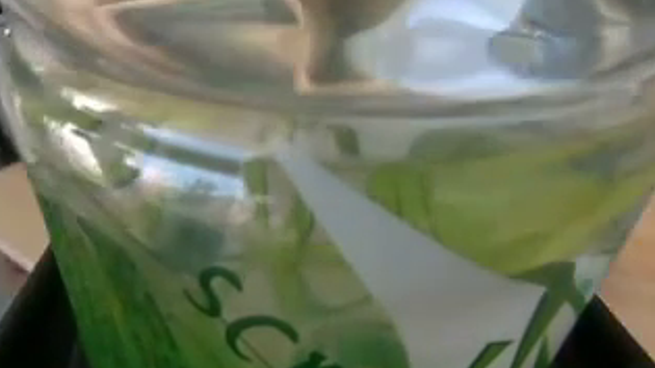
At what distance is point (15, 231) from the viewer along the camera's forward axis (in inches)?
31.53

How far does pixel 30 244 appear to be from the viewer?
760mm

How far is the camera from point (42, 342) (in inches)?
3.22

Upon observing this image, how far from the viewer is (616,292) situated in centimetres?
44.0
